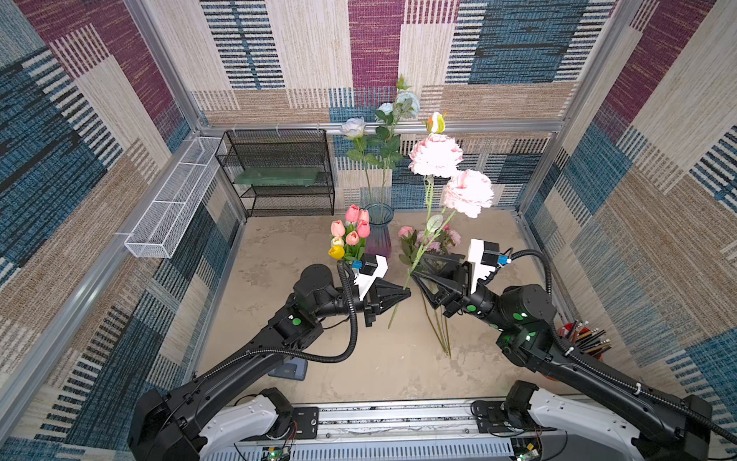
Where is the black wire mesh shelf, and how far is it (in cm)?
(273, 171), 107.8 cm
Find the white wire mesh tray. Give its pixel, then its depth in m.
(164, 224), 0.731 m
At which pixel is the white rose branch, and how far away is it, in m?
(379, 143), 0.898 m
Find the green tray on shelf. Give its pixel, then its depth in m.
(262, 175), 0.994 m
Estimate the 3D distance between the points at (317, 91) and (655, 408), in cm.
101.1
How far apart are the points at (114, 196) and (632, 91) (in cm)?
126.0
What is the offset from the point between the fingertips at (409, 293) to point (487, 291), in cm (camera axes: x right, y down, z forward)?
13.2, -1.8, -7.9
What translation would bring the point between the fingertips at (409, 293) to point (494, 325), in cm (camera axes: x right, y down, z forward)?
14.5, 4.4, -7.8
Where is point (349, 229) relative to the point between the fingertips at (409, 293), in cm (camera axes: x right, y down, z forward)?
-14.0, -13.8, 15.3
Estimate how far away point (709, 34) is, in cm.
56.1
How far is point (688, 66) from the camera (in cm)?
60.0
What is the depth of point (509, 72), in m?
0.849
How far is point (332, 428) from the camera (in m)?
0.749
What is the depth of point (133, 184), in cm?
70.3
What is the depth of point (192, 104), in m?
0.885
